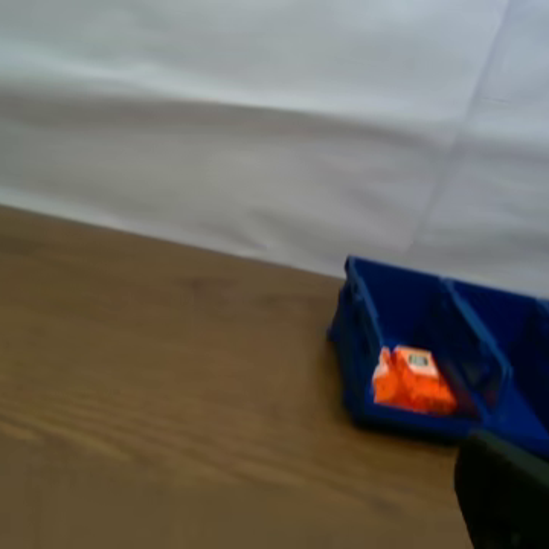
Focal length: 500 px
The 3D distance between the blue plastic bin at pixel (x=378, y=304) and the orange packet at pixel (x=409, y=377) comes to 106 millimeters.
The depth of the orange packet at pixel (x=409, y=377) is 406 millimeters.
